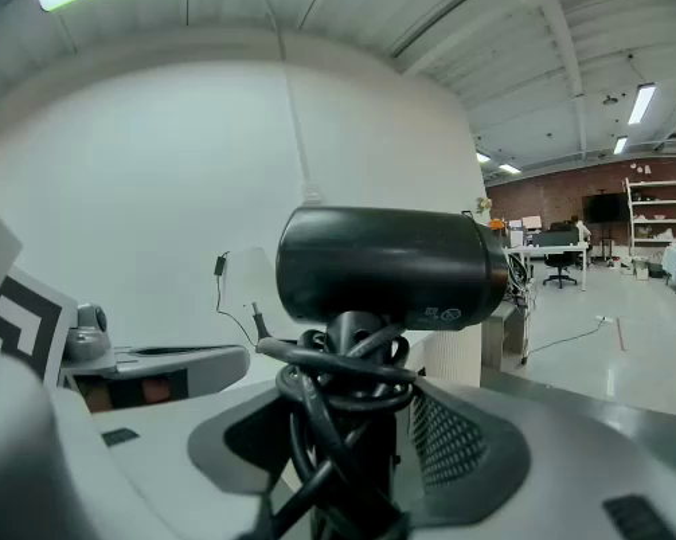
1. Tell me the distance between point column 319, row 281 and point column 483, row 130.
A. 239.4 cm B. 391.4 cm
B
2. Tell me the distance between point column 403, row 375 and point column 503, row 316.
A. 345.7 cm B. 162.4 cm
B
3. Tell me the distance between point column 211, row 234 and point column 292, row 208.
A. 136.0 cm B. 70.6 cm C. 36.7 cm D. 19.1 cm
C
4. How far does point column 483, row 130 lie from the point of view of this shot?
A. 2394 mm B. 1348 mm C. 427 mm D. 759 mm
A
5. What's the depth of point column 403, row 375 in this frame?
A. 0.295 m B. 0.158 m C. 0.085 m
C
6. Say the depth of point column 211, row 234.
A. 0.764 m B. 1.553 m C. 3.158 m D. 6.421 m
A
